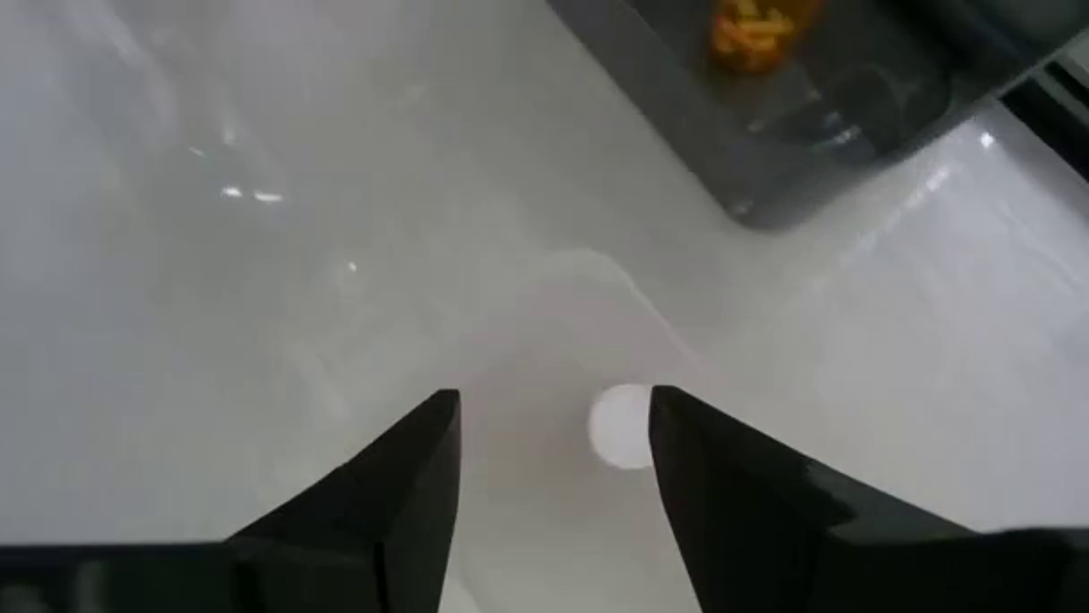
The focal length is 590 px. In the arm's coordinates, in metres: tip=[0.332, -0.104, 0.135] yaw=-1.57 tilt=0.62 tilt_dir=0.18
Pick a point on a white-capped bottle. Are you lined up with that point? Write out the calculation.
White-capped bottle: pixel (622, 427)
Spot straight below the gripper: (580, 446)
Gap right in the picture: about 0.014 m
Gap up in the picture: about 0.004 m
Picture right, in the arm's axes = (cos(yaw), sin(yaw)) = (cos(-1.57), sin(-1.57)) = (0.001, -1.000)
Picture up, in the arm's axes = (-sin(yaw), cos(yaw)) = (1.000, 0.001)
Move = gap right * picture right + gap up * picture up = 0.014 * (0.001, -1.000) + 0.004 * (1.000, 0.001) = (0.004, -0.014) m
Goal = tip + move = (0.332, -0.104) + (0.004, -0.014) = (0.336, -0.118) m
Length of the move = sqrt(0.004^2 + (-0.014)^2) = 0.015 m
Lined up (within 0.02 m)? 0.015 < 0.02, so yes
